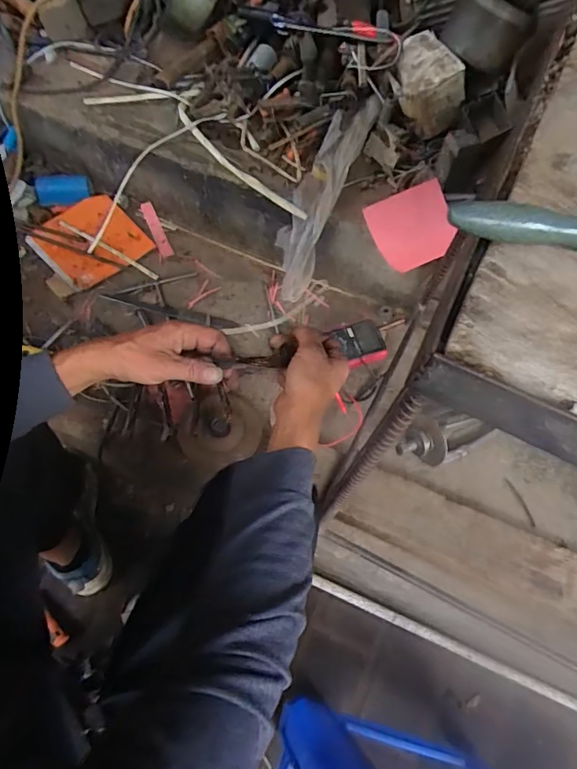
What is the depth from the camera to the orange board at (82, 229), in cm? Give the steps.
Opposite edges: (50, 268), (128, 215)
Real size across the view ≈ 20.9 cm
Size in pixels = √((128 - 50)² + (268 - 215)²) = 94 px
Focal length ≈ 480 px
Distance = focal length × real size / size in pixels = 480 × 20.9 / 94 = 106.7 cm
